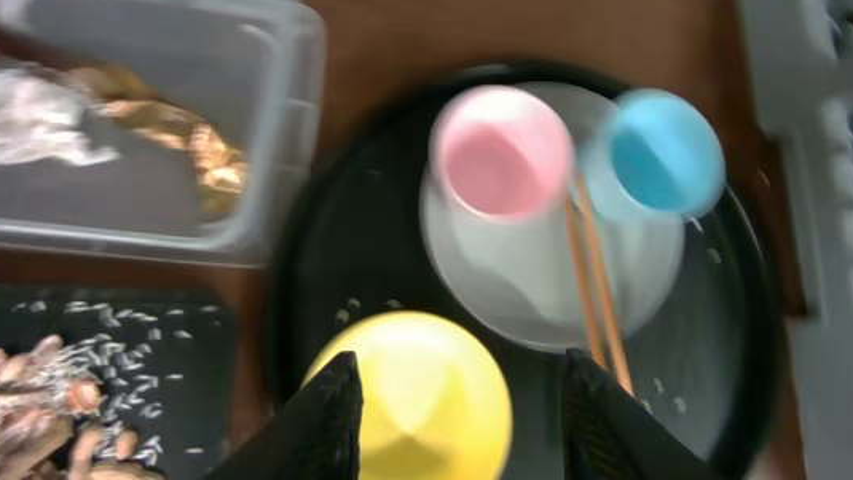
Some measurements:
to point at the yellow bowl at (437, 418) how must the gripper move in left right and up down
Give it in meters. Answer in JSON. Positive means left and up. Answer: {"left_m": 0.02, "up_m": -0.21}
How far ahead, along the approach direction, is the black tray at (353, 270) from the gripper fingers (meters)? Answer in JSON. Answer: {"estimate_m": 0.22}
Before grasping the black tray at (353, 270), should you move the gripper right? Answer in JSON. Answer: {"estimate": false}
